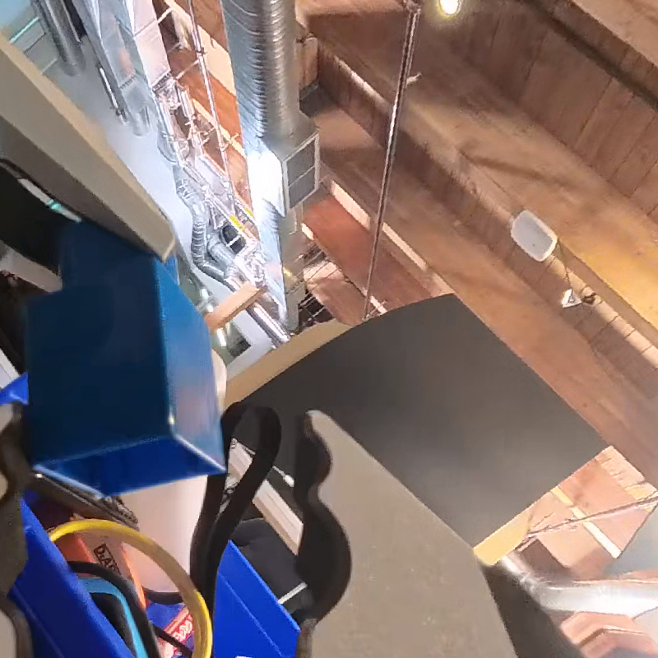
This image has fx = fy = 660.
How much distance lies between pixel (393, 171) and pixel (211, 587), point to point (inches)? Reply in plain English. Pixel (393, 171) and pixel (211, 587) are 209.9 inches apart.
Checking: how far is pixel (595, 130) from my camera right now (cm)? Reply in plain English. Along the camera's viewing axis, pixel (595, 130) is 391.6 centimeters out.
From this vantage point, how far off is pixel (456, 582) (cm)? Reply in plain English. The range from the camera to pixel (456, 582) is 9.1 centimeters.
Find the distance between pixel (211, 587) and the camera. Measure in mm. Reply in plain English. Along the camera's viewing axis, pixel (211, 587) is 370 millimeters out.
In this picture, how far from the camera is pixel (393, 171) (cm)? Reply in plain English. The depth of pixel (393, 171) is 554.1 centimeters.
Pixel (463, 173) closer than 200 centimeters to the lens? No.
